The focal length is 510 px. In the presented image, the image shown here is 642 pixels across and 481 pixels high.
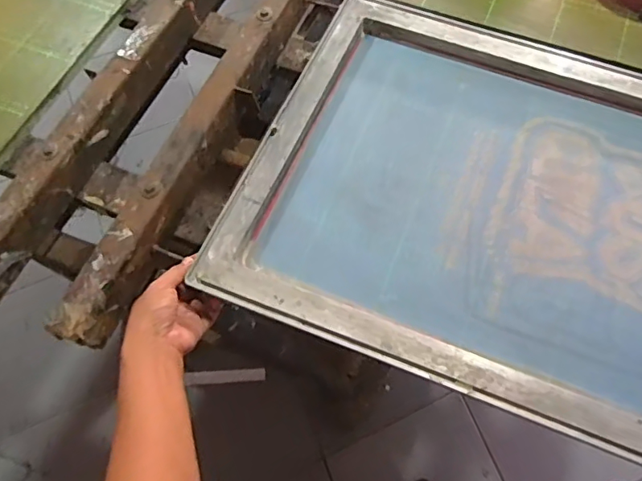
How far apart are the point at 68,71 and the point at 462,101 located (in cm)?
56.3

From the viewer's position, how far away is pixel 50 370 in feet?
5.15

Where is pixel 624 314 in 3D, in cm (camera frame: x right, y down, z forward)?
(34.3, 8.4, 53.4)

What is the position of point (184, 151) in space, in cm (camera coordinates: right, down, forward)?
(-16.2, -11.1, 64.4)

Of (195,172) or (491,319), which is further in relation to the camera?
(195,172)

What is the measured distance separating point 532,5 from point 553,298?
47.1cm

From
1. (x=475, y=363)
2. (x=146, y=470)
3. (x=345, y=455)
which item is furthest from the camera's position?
(x=345, y=455)

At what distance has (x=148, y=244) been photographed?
626 millimetres

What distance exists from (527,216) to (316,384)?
2.996ft

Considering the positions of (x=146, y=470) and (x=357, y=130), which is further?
(x=357, y=130)

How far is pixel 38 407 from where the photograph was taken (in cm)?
152.5

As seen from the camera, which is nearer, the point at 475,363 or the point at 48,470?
the point at 475,363

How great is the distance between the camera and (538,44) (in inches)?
25.95

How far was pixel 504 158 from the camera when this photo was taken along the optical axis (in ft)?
2.04

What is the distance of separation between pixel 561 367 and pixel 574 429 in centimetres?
6.9

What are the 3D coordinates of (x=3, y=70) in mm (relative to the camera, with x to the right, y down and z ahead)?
(-443, -245, 776)

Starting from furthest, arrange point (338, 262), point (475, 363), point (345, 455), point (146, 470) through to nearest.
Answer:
point (345, 455), point (338, 262), point (475, 363), point (146, 470)

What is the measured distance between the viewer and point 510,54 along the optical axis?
0.66 metres

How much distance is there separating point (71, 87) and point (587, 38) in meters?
0.76

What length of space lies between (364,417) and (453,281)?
2.899 feet

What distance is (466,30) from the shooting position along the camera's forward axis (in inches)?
26.57

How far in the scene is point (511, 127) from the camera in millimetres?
635

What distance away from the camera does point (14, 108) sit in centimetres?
74.8
